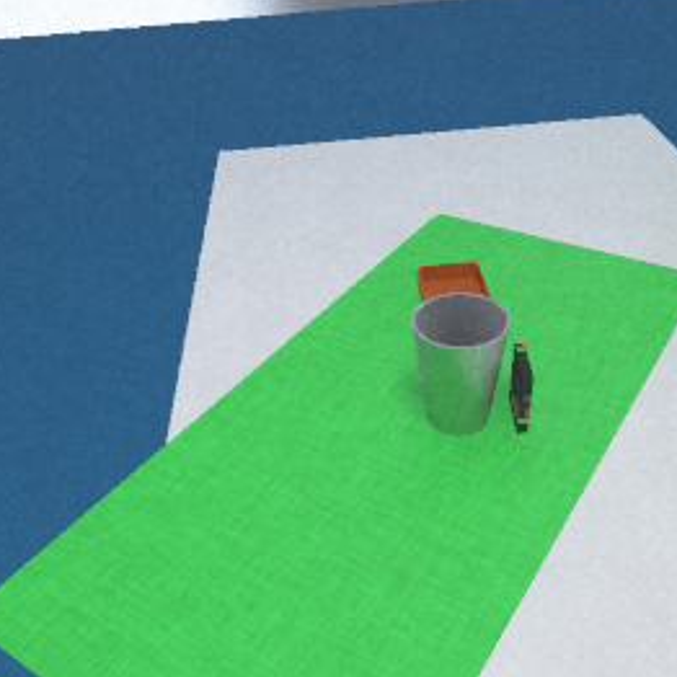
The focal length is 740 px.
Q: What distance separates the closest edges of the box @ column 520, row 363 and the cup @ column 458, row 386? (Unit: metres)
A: 0.012
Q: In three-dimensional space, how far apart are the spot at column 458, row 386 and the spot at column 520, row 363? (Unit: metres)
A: 0.056
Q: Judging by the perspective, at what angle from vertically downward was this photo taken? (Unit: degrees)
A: 54
